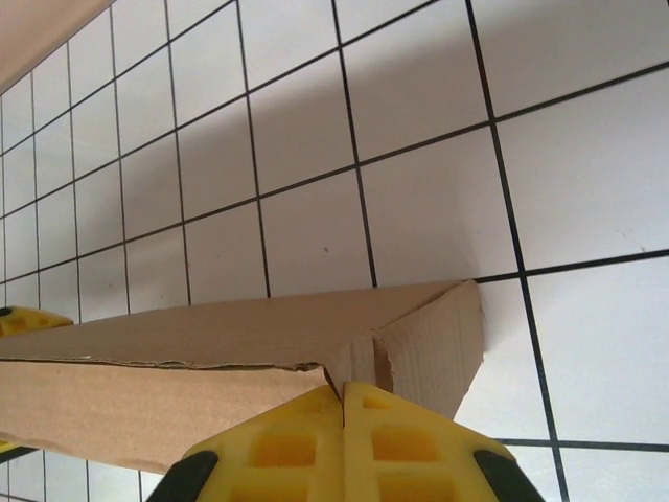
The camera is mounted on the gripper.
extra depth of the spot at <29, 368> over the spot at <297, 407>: 109 mm
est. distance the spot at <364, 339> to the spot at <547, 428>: 190 mm
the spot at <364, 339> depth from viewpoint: 115 mm
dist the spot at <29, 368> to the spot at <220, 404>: 121 mm
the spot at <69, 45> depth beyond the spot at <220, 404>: 423 mm
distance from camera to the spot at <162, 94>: 443 mm
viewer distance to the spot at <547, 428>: 242 mm
